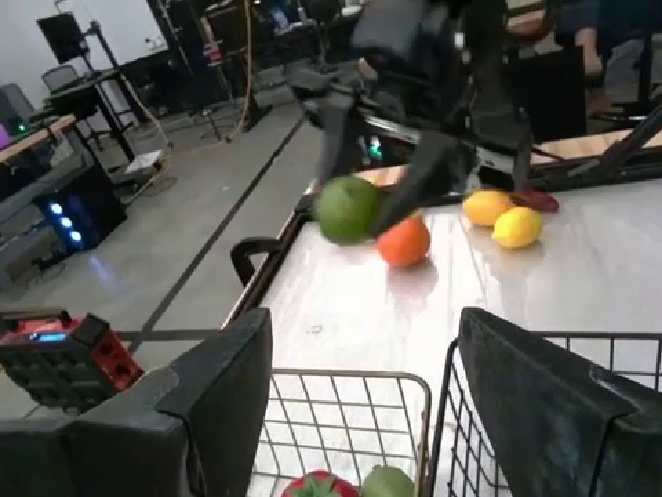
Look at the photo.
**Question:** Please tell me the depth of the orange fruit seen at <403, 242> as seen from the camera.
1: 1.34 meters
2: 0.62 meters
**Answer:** 2: 0.62 meters

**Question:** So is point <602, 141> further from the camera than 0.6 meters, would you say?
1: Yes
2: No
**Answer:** 1: Yes

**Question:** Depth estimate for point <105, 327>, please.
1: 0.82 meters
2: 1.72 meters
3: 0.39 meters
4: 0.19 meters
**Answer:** 2: 1.72 meters

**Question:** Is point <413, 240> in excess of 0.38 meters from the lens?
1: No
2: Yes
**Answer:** 2: Yes

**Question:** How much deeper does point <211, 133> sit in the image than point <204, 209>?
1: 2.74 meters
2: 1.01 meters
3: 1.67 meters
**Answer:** 3: 1.67 meters

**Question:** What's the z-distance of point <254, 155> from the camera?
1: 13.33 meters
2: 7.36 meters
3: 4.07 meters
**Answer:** 3: 4.07 meters

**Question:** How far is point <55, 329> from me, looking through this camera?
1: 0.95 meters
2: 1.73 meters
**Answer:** 2: 1.73 meters

